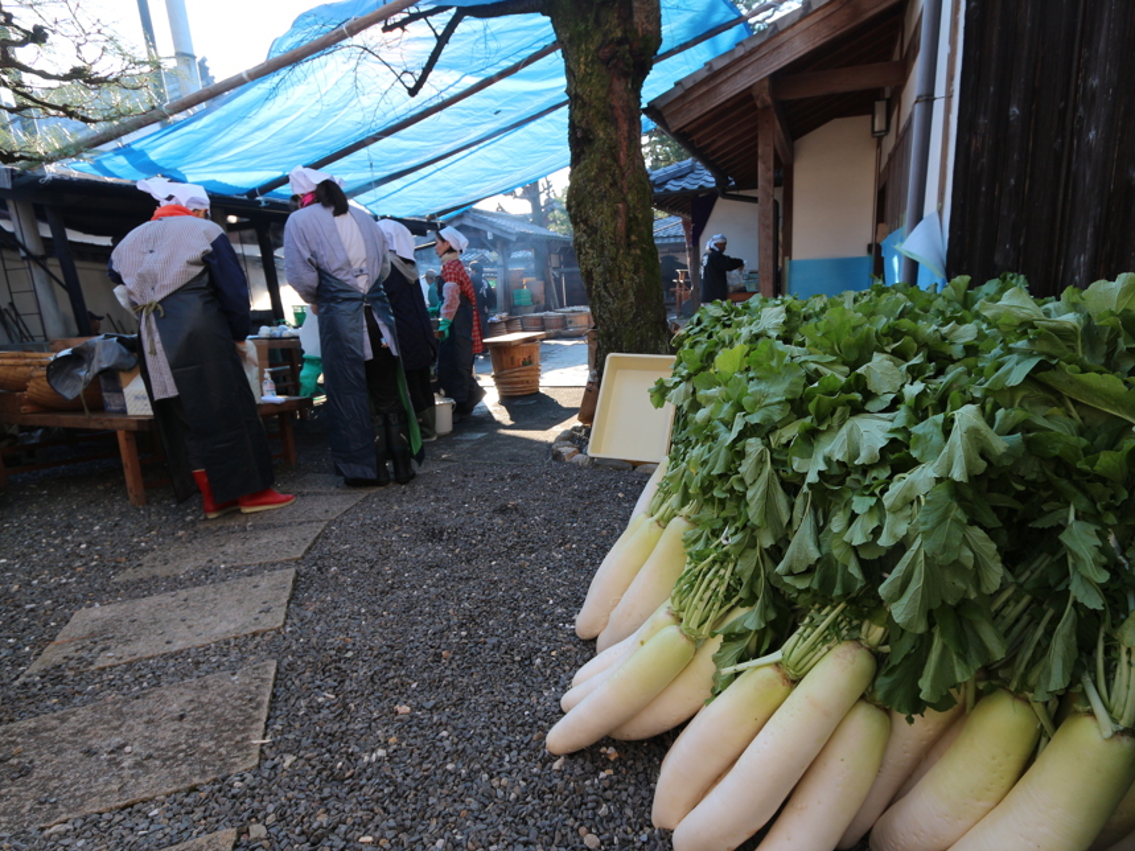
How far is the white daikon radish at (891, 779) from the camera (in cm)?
154.0
